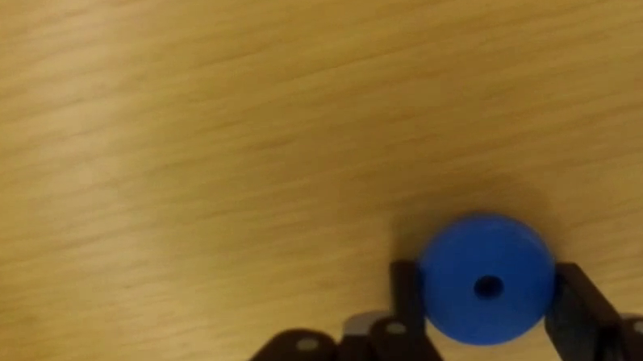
**Range to the point at (x=259, y=96)?**
Approximately 15.8 centimeters

**So how far is the point at (x=573, y=219) from the point at (x=54, y=254)?**
Approximately 14.8 centimeters

**How much distance separates the camera from the point at (x=133, y=348)?**
Approximately 18.3 centimeters

**Work out how far the point at (x=573, y=219) is from the camera's viewpoint.**
Approximately 16.1 centimeters

**the depth at the point at (x=54, y=254)?**
Approximately 17.5 centimeters

